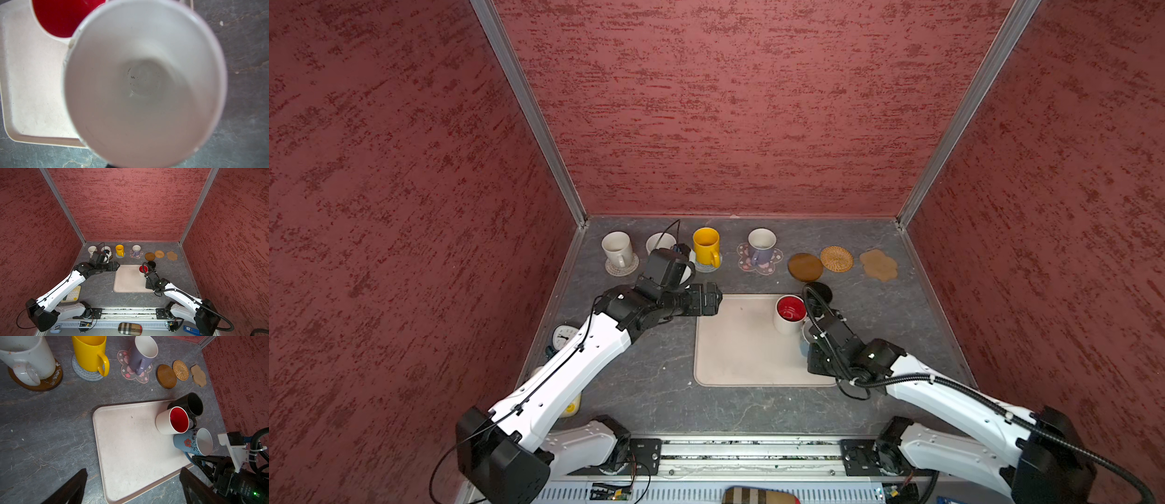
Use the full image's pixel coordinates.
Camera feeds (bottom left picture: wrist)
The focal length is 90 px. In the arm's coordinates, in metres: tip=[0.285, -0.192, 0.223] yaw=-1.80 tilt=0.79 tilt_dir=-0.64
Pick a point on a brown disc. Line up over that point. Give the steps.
Brown disc: at (166, 376)
Spot straight below the gripper: (107, 453)
Error right in the picture ≈ 0.244 m
Error up in the picture ≈ 0.307 m
Picture right, in the arm's axes = (cos(yaw), sin(yaw)) = (cos(-1.80), sin(-1.80)) = (-0.227, -0.974)
Picture up, in the arm's axes = (-sin(yaw), cos(yaw)) = (0.974, -0.227)
Move = error right × picture right + error up × picture up = 0.244 × (-0.227, -0.974) + 0.307 × (0.974, -0.227) = (0.244, -0.307) m
New position = tip + move = (0.285, -0.192) + (0.244, -0.307) = (0.529, -0.499) m
Distance to move = √(0.244² + (-0.307)²) = 0.392 m
Lined up already (within 0.02 m)? 0.392 ≥ 0.02, so no
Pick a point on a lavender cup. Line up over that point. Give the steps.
Lavender cup: at (141, 359)
Spot straight below the gripper: (107, 453)
Error right in the picture ≈ 0.083 m
Error up in the picture ≈ 0.278 m
Picture right, in the arm's axes = (cos(yaw), sin(yaw)) = (cos(-1.80), sin(-1.80)) = (-0.227, -0.974)
Picture up, in the arm's axes = (-sin(yaw), cos(yaw)) = (0.974, -0.227)
Move = error right × picture right + error up × picture up = 0.083 × (-0.227, -0.974) + 0.278 × (0.974, -0.227) = (0.252, -0.144) m
New position = tip + move = (0.285, -0.192) + (0.252, -0.144) = (0.537, -0.336) m
Distance to move = √(0.252² + (-0.144)²) = 0.290 m
Lined up already (within 0.02 m)? 0.290 ≥ 0.02, so no
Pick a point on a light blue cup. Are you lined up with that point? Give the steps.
Light blue cup: at (188, 443)
Spot straight below the gripper: (107, 453)
Error right in the picture ≈ 0.250 m
Error up in the picture ≈ 0.025 m
Picture right, in the arm's axes = (cos(yaw), sin(yaw)) = (cos(-1.80), sin(-1.80)) = (-0.227, -0.974)
Picture up, in the arm's axes = (-sin(yaw), cos(yaw)) = (0.974, -0.227)
Move = error right × picture right + error up × picture up = 0.250 × (-0.227, -0.974) + 0.025 × (0.974, -0.227) = (-0.032, -0.249) m
New position = tip + move = (0.285, -0.192) + (-0.032, -0.249) = (0.253, -0.441) m
Distance to move = √((-0.032)² + (-0.249)²) = 0.251 m
Lined up (within 0.02 m)? 0.251 ≥ 0.02, so no
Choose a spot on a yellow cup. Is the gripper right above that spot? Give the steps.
Yellow cup: at (88, 353)
Spot straight below the gripper: (107, 453)
Error right in the picture ≈ -0.069 m
Error up in the picture ≈ 0.233 m
Picture right, in the arm's axes = (cos(yaw), sin(yaw)) = (cos(-1.80), sin(-1.80)) = (-0.227, -0.974)
Picture up, in the arm's axes = (-sin(yaw), cos(yaw)) = (0.974, -0.227)
Move = error right × picture right + error up × picture up = -0.069 × (-0.227, -0.974) + 0.233 × (0.974, -0.227) = (0.243, 0.014) m
New position = tip + move = (0.285, -0.192) + (0.243, 0.014) = (0.528, -0.178) m
Distance to move = √(0.243² + 0.014²) = 0.243 m
Lined up (within 0.02 m)? 0.243 ≥ 0.02, so no
